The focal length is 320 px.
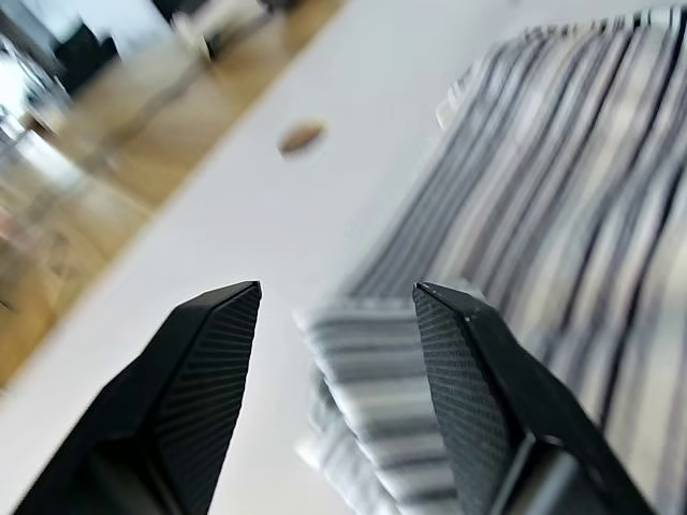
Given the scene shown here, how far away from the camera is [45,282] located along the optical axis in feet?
1.19

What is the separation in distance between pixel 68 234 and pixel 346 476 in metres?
0.48

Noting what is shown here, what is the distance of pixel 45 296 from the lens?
0.34 meters

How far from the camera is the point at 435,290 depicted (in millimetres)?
91

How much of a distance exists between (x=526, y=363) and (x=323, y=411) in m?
0.10

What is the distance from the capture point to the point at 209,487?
0.07 metres

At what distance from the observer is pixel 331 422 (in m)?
0.13

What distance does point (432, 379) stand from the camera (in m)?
0.09

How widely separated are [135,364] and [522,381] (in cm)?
6.9

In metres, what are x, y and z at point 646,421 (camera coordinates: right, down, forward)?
(0.089, 0.043, 0.095)

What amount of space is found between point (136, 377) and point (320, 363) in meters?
0.10

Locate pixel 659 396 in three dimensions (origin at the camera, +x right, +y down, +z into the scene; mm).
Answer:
(95, 36, 97)

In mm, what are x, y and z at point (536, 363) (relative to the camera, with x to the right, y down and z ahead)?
(35, 16, 60)

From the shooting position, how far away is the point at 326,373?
14.4 cm

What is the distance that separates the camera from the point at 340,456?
0.414ft

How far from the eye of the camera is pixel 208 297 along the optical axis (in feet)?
0.26
